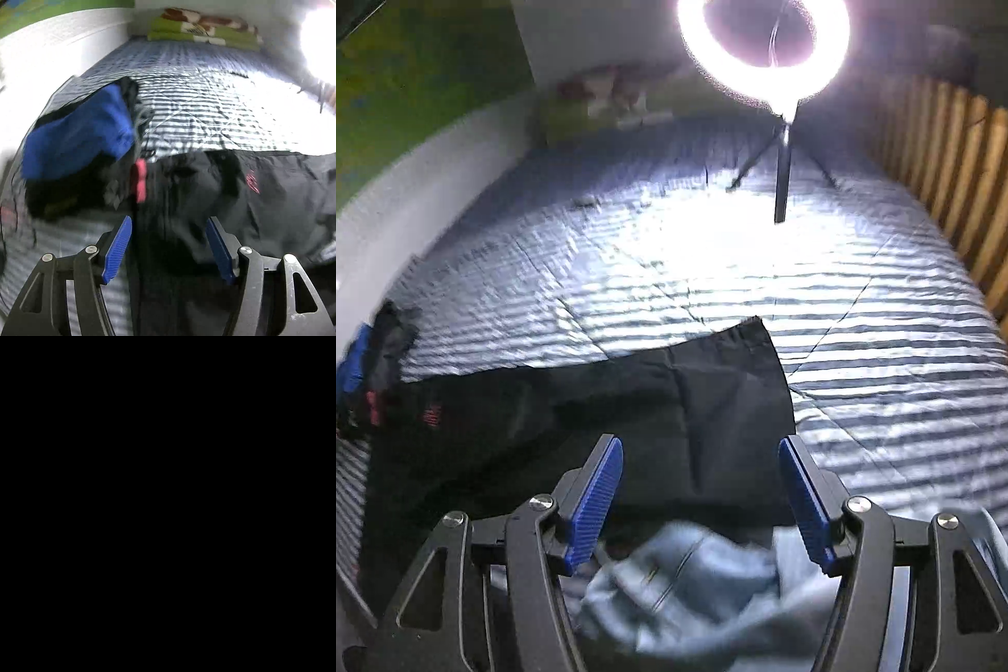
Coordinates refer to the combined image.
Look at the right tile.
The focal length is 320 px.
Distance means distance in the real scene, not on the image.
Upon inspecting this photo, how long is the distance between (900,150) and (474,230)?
1.10 meters

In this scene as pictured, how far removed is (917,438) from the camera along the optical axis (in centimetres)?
20.9

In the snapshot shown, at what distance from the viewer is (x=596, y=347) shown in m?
0.36

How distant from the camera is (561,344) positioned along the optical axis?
0.38m

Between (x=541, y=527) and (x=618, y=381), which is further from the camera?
(x=618, y=381)

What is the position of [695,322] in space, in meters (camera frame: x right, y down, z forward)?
(0.026, -0.015, 0.348)

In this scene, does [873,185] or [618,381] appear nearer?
[618,381]

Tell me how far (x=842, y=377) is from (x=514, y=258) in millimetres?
588

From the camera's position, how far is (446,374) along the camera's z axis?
40.6cm

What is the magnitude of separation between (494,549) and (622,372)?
10.56 inches

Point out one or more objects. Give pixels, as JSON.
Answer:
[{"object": "ring light", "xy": [764, 52]}]

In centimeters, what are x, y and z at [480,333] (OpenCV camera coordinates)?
(-30.8, -1.0, 44.3)

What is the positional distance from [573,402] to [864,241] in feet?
1.41

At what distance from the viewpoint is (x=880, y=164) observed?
53.5cm

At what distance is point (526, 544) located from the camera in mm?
54

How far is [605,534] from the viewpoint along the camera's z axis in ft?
0.74

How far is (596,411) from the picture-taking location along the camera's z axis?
30.2 cm

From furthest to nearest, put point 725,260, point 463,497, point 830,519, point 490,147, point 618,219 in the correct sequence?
1. point 490,147
2. point 618,219
3. point 725,260
4. point 463,497
5. point 830,519
